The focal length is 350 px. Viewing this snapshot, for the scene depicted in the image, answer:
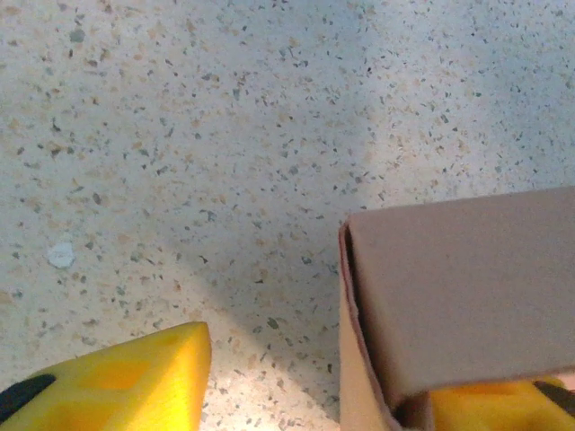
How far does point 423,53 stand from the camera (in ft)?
0.546

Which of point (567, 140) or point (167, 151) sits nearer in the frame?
point (167, 151)

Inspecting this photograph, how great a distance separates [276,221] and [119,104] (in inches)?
2.64

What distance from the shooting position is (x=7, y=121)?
105 millimetres

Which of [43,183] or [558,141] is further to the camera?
[558,141]

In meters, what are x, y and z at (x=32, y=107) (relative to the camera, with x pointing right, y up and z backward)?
(-0.079, 0.034, -0.108)

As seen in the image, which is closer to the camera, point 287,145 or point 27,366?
point 27,366

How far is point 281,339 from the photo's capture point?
0.128 meters

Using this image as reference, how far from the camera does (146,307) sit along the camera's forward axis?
114 millimetres

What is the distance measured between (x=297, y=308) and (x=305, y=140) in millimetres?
65

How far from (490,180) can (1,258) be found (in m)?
0.201

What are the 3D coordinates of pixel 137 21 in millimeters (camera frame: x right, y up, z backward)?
(-53, 68, -121)

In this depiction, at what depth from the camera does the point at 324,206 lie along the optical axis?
0.140 metres

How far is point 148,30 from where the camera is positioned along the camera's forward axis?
12.2 cm

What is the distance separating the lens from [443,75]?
169mm

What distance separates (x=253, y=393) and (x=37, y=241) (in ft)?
0.283

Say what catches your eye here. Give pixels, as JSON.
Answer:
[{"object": "box", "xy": [459, 287]}]

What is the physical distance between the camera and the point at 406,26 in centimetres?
16.4
